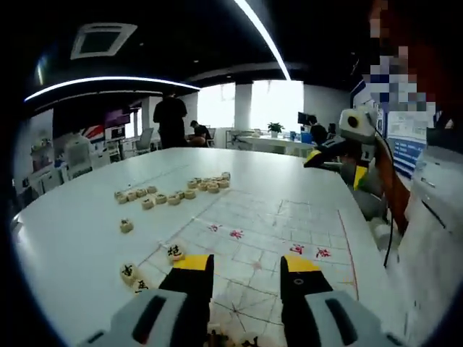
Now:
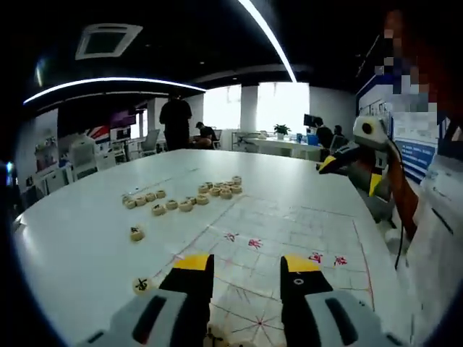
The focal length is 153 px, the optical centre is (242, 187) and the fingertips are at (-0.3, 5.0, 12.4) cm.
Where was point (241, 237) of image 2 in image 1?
[223, 228]
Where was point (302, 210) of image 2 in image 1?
[288, 204]
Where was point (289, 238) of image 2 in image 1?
[272, 230]
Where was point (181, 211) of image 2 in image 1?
[170, 205]
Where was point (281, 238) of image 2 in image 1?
[264, 230]
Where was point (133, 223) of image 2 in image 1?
[123, 216]
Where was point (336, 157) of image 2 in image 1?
[321, 151]
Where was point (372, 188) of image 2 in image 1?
[356, 181]
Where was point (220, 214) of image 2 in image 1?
[206, 207]
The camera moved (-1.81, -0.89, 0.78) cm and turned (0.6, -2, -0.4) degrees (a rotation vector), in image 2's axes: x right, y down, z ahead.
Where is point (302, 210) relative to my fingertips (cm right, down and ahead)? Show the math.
Match in image 1: (288, 204)
Lens distortion: small
Corrected for the turn = (288, 204) rotated by (-0.6, 2, 0.4) degrees = (294, 206)
Disparity in x = 294 - 302 = -8 px, too small to triangulate
Depth ~ 28.9 cm
Right of the camera ~ 12.0 cm
Down from the camera ~ 4.8 cm
Offset = (right, down, depth) - fingertips = (12.0, 4.8, 28.9) - (-0.3, 5.0, 12.4) = (12.3, -0.2, 16.5) cm
Is that point where the fingertips would close? no
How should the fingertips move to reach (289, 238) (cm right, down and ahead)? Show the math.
Match in image 1: (272, 230)
Lens distortion: too large to triangulate
Depth ~ 21.3 cm
Right of the camera ~ 7.1 cm
Down from the camera ~ 7.7 cm
Offset = (right, down, depth) - fingertips = (7.1, 7.7, 21.3) - (-0.3, 5.0, 12.4) = (7.4, 2.7, 8.9) cm
Is that point where the fingertips would close? no
